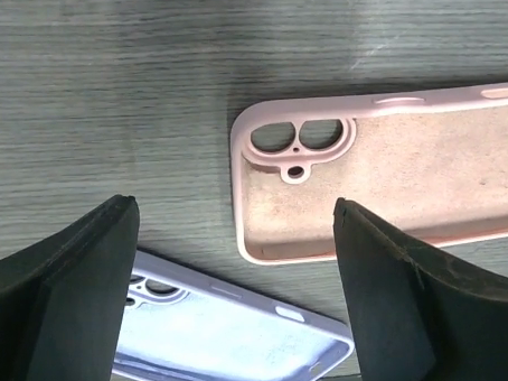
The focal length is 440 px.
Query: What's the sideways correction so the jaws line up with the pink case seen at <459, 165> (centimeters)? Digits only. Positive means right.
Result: 9.1
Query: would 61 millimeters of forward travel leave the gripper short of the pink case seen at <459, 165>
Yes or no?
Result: no
